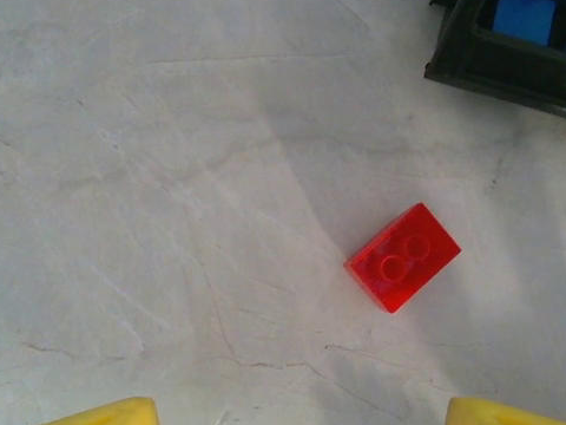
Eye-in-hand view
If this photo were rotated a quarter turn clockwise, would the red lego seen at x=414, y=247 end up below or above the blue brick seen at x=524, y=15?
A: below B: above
B
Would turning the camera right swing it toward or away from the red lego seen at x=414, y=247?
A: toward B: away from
A
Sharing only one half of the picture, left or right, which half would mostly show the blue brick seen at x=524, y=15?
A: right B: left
A
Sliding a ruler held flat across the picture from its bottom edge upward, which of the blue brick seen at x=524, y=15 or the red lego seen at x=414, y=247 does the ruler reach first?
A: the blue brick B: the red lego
B
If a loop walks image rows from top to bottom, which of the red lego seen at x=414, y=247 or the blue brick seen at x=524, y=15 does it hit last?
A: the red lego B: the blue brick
A
